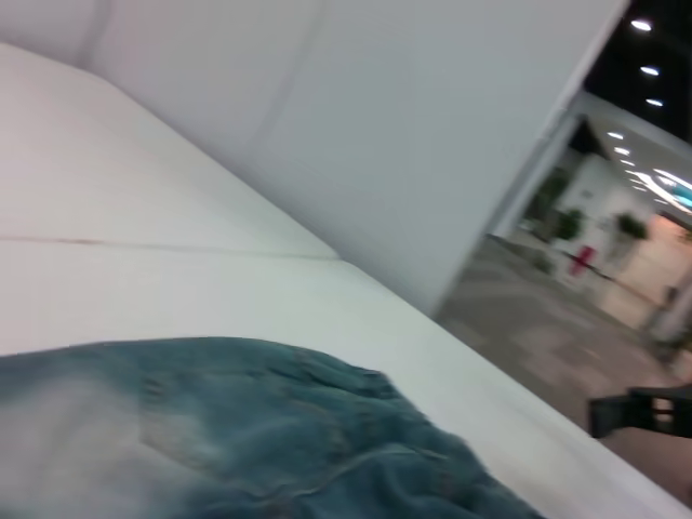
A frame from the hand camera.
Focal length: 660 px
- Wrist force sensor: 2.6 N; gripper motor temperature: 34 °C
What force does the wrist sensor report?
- 2.6 N
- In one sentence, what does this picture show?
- It shows a tilted close view of a denim garment on a white surface, with a large indoor space blurred in the background.
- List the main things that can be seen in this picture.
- Denim garment, white surface, pale panel, grey floor, ceiling lights, plants, dark object at the right edge
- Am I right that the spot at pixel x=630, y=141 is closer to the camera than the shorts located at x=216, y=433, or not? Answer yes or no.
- no
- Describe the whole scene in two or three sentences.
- A blue-green denim garment lies on a white surface next to a pale upright panel. The view is tilted, and to the right a grey floor leads to a blurry indoor area with ceiling lights and green plants. A dark object pokes in at the right edge.
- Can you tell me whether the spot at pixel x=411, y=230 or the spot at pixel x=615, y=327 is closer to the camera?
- the spot at pixel x=411, y=230
